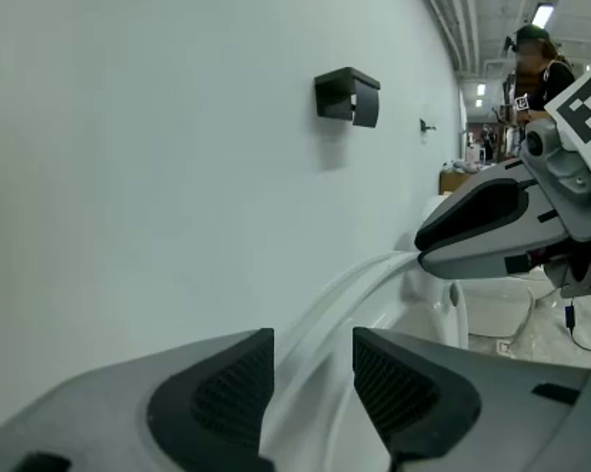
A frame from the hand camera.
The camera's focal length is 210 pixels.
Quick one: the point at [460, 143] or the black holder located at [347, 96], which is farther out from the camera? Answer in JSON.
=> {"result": "point at [460, 143]"}
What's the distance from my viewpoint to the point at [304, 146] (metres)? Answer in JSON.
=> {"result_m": 0.479}
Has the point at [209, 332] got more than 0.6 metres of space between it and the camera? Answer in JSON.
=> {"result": false}
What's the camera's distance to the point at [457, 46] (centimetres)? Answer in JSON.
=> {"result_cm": 205.5}
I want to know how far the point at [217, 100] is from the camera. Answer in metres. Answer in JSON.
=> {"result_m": 0.315}
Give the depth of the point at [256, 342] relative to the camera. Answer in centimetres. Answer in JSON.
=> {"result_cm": 8.0}
